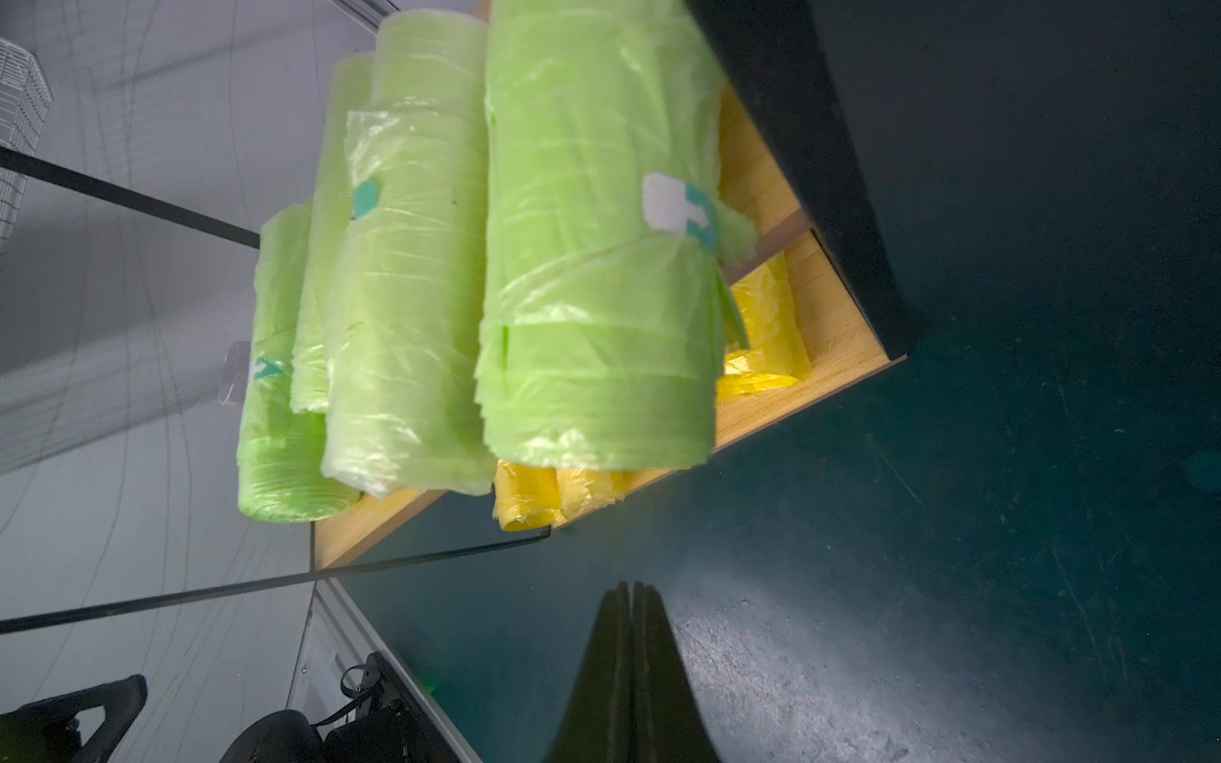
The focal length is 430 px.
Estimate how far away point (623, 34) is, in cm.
8.2
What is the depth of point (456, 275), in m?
0.12
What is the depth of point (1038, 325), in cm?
19.9
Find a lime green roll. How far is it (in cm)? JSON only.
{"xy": [608, 303], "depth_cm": 7.6}
